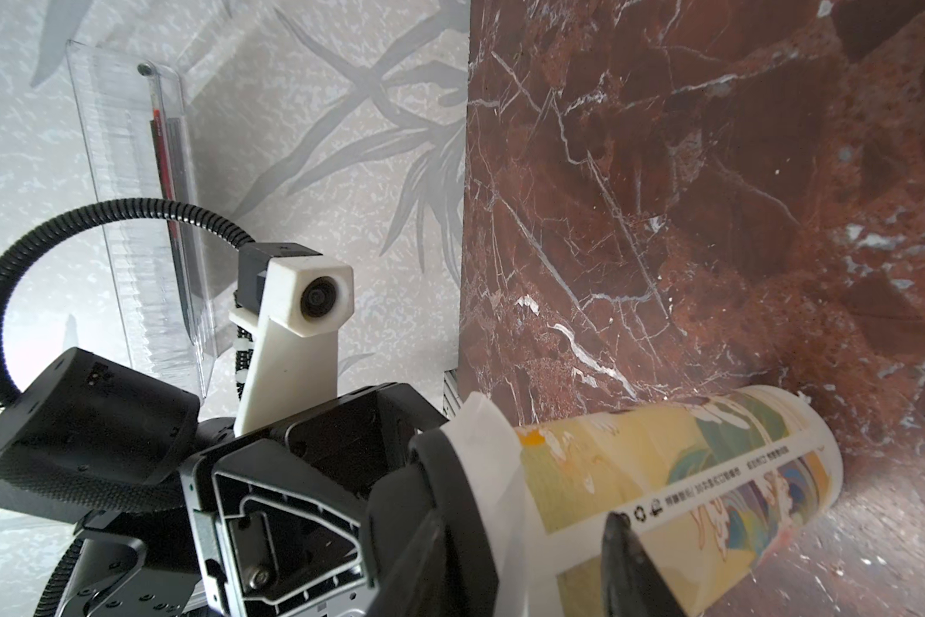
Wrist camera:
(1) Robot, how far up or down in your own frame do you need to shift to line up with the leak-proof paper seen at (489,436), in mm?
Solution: Shift 5 mm up to line up.
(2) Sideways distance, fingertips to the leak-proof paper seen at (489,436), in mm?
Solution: About 10 mm left.
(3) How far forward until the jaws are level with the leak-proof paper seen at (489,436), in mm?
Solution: Looks like 23 mm.
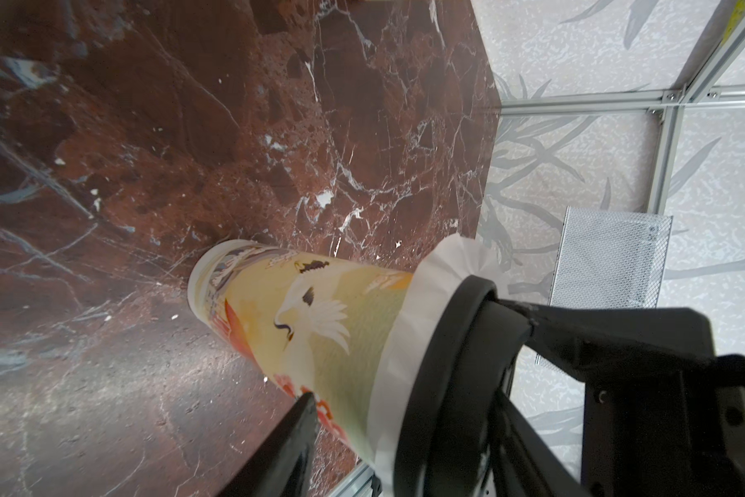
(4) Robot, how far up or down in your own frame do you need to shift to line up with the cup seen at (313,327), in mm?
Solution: Shift 14 mm up to line up.
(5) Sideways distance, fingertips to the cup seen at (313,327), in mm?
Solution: About 32 mm left.
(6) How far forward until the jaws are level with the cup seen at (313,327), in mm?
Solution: Looks like 20 mm.
